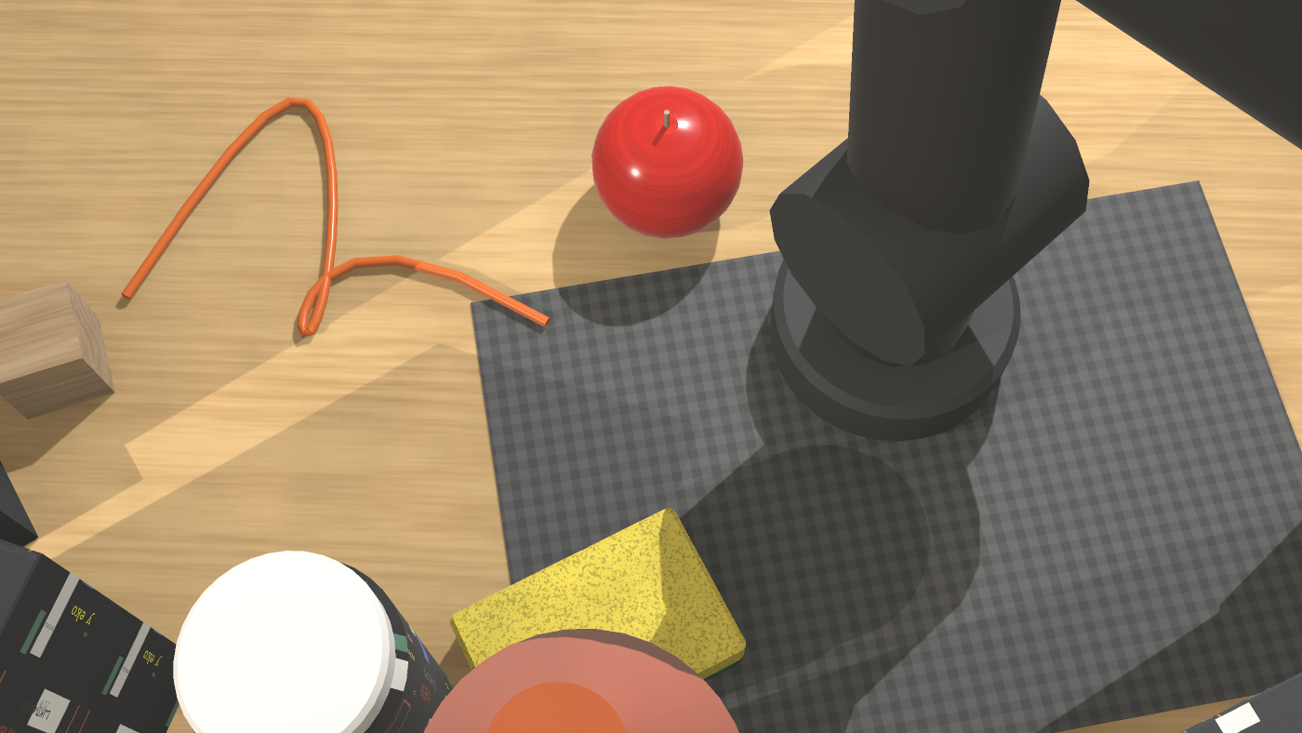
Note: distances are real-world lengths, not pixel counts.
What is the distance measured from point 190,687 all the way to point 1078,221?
451mm

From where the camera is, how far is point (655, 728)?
0.333 meters

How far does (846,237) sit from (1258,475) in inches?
9.69

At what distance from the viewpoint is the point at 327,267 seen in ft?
2.236

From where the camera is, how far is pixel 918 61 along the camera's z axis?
1.451 feet

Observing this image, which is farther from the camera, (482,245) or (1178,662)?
(482,245)

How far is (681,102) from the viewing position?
2.124ft

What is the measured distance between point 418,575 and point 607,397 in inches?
4.54

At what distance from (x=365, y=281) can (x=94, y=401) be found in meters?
0.134

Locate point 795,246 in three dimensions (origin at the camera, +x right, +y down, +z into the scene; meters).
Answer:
(0.057, -0.047, 0.568)

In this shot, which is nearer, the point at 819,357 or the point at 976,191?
the point at 976,191

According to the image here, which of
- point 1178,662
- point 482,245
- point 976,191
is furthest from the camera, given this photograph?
point 482,245

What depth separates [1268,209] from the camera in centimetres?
69.2

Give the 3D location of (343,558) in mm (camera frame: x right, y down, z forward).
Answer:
(-134, 84, 632)

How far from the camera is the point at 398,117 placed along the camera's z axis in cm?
72.0

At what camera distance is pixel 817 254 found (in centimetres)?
55.6

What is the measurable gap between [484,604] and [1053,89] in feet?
1.240

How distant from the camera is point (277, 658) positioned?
47.0 cm

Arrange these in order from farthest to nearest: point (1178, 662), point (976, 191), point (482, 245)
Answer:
point (482, 245), point (1178, 662), point (976, 191)

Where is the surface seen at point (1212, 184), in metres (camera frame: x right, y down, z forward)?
(0.270, -0.087, 0.698)

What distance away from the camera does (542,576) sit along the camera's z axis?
23.55 inches

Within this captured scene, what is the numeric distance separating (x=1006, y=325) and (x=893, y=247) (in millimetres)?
139
